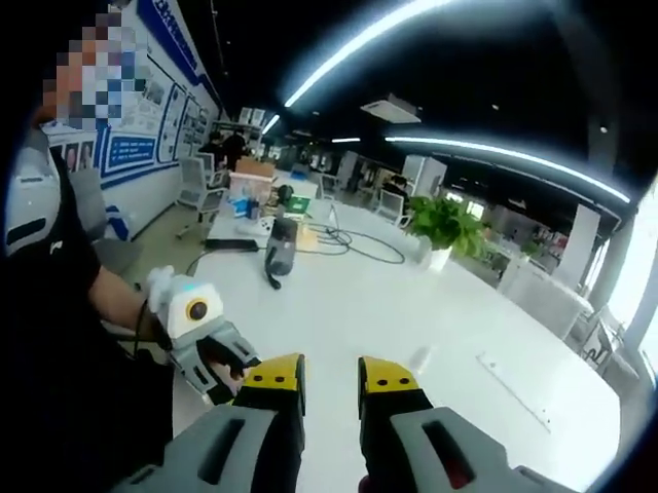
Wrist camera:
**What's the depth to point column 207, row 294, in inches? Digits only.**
7.6

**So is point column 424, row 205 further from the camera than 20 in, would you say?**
yep

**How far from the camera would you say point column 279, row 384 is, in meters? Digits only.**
0.066

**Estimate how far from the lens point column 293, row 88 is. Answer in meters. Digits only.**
3.483

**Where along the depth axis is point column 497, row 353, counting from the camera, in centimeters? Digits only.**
41.2

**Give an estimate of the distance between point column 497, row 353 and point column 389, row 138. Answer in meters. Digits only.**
5.244

